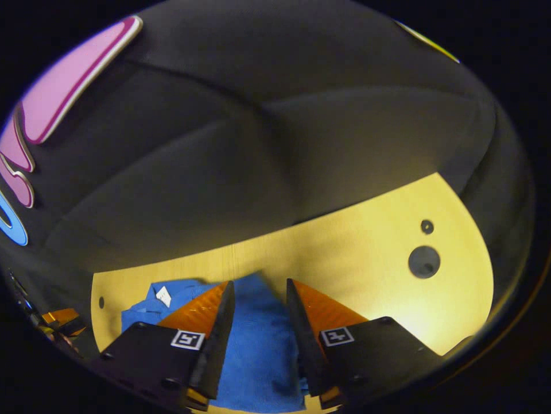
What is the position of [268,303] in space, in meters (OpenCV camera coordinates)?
(-0.006, 0.158, 0.233)

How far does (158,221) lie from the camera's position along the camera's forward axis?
20.7cm

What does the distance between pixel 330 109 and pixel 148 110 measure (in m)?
0.133

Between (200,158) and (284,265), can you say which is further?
(284,265)

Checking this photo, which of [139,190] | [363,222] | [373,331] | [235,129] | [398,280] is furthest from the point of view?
[363,222]

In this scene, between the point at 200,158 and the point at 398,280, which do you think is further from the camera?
the point at 398,280

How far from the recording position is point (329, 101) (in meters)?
0.114

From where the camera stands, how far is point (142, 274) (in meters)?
0.344

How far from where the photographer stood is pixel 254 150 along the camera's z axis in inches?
5.72

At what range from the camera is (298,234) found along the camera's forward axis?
0.298 meters

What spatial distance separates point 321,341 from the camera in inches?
2.42

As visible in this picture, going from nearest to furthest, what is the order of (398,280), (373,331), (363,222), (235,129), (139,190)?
1. (373,331)
2. (235,129)
3. (139,190)
4. (398,280)
5. (363,222)

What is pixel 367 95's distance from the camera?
110 millimetres

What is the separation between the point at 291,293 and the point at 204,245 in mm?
225

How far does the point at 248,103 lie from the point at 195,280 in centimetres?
31.6

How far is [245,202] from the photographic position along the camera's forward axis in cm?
21.2

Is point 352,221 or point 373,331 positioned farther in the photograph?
point 352,221

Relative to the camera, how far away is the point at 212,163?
14.7 cm

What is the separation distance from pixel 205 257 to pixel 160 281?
0.469 ft

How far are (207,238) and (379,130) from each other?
0.291m

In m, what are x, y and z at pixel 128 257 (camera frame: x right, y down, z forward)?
(-0.334, 0.133, 0.307)

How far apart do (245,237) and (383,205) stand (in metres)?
0.245

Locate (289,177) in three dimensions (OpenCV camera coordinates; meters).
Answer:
(0.015, -0.034, 0.188)
